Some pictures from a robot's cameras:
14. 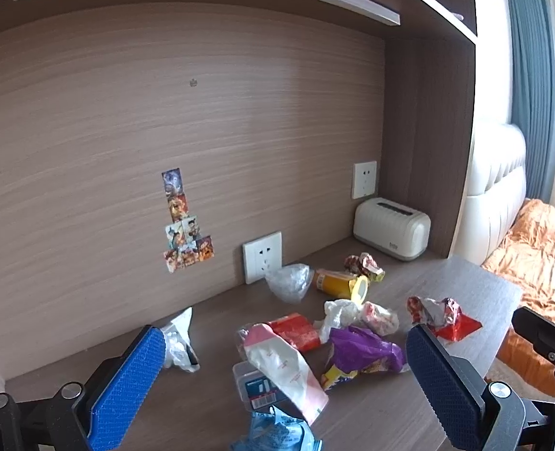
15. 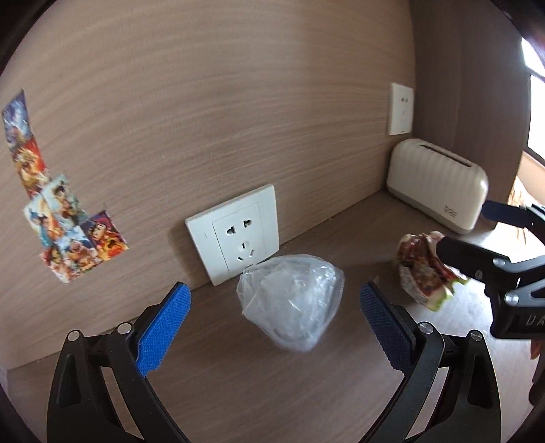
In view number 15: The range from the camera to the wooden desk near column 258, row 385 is 129 mm.
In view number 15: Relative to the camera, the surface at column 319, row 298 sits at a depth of 140 mm.
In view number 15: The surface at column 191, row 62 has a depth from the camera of 101 mm.
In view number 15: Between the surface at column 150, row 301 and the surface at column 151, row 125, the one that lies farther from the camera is the surface at column 150, row 301.
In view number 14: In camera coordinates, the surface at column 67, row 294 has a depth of 348 mm.
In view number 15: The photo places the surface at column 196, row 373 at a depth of 135 mm.
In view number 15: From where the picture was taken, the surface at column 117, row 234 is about 132 mm away.
